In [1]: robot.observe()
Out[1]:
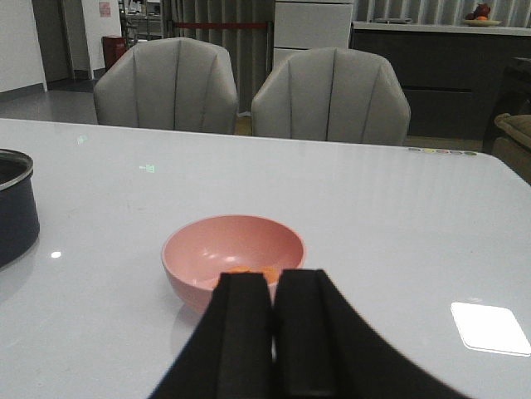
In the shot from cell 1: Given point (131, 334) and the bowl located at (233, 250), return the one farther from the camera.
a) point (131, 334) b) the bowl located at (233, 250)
b
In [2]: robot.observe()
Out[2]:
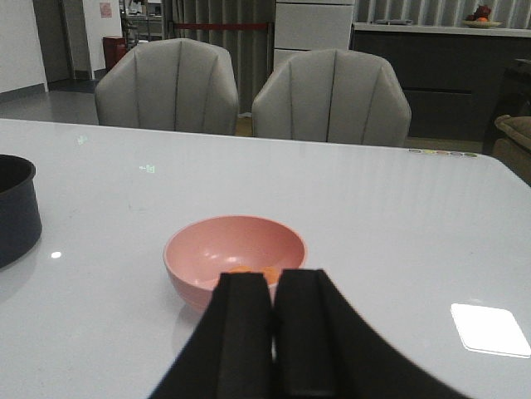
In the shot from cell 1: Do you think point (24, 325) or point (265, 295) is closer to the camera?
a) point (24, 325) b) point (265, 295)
b
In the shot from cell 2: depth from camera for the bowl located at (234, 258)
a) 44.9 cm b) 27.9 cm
a
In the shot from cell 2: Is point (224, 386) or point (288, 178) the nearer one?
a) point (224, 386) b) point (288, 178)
a
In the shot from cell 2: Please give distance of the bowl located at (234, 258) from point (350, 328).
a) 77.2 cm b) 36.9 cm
b
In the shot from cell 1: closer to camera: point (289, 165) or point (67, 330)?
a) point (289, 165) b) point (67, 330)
b
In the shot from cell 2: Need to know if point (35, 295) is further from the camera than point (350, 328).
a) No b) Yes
b
